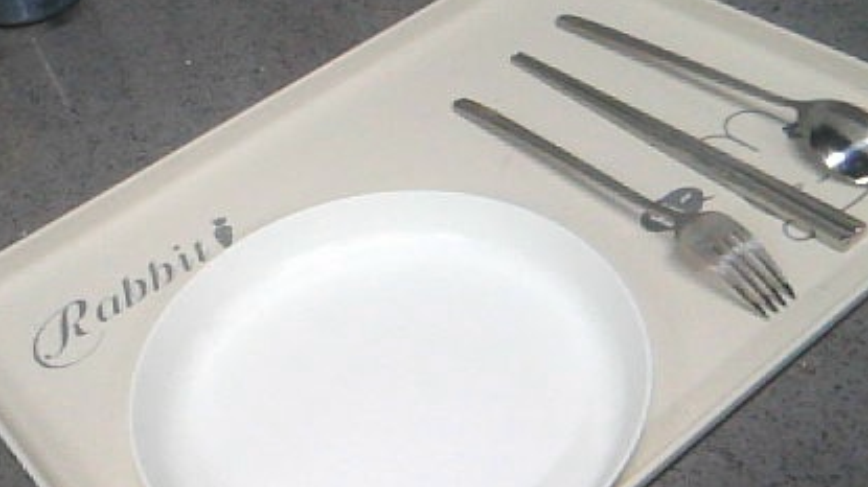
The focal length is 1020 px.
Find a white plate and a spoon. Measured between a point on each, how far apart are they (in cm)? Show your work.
White plate: pixel (377, 400), depth: about 37.3 cm
Spoon: pixel (837, 134), depth: about 42.3 cm
Difference in the image plane: about 21.7 cm
Depth difference = 42.3 - 37.3 = 5.0 cm
Distance = sqrt(difference in the image plane^2 + depth difference^2) = sqrt(21.7^2 + 5.0^2) = 22.3 cm
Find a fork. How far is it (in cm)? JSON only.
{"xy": [712, 239], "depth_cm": 38.4}
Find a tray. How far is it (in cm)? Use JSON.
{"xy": [42, 327], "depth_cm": 42.5}
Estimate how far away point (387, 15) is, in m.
0.55
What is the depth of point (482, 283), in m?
0.40
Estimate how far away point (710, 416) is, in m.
0.34
